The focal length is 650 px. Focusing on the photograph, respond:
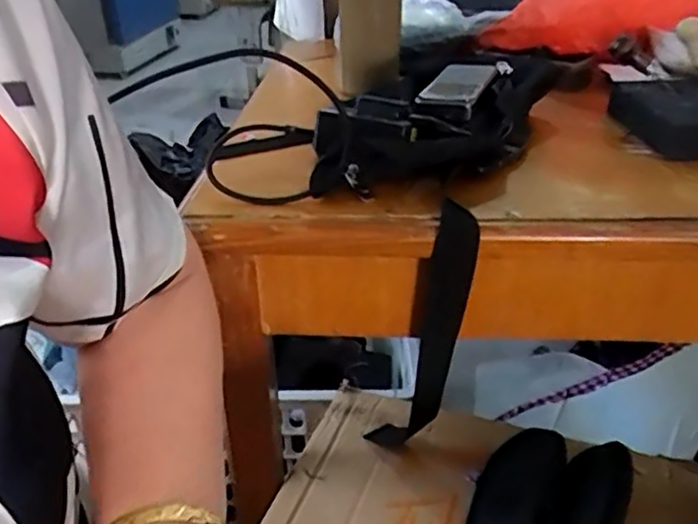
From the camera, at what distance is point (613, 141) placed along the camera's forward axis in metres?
0.60

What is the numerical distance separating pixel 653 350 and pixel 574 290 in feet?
1.79

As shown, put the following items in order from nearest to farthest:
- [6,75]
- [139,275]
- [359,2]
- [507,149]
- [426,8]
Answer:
[6,75] → [139,275] → [507,149] → [359,2] → [426,8]

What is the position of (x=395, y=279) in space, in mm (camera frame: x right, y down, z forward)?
(37, 14, 517)

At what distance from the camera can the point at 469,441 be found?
0.66 meters

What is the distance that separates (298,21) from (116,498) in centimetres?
85.0

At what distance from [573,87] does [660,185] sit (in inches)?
9.57

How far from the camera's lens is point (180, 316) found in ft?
1.20

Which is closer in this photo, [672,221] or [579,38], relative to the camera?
[672,221]

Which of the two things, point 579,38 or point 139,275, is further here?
point 579,38

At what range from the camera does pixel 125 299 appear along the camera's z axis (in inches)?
12.61

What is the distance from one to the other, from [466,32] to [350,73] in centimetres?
19.0

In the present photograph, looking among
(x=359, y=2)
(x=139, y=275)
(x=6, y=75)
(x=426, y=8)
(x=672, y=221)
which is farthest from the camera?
(x=426, y=8)

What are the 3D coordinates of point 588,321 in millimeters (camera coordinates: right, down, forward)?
(188, 47, 513)

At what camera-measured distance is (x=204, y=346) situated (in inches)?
14.31

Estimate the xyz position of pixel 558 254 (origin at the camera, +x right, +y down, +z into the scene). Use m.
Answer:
(0.153, -0.005, 0.475)

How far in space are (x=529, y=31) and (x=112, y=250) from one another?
674mm

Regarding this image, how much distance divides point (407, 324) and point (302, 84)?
0.69 m

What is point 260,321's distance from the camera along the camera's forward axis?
1.802 ft

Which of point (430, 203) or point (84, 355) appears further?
point (430, 203)

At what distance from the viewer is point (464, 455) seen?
635mm

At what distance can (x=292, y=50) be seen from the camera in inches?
41.49

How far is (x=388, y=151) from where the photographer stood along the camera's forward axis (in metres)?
0.49
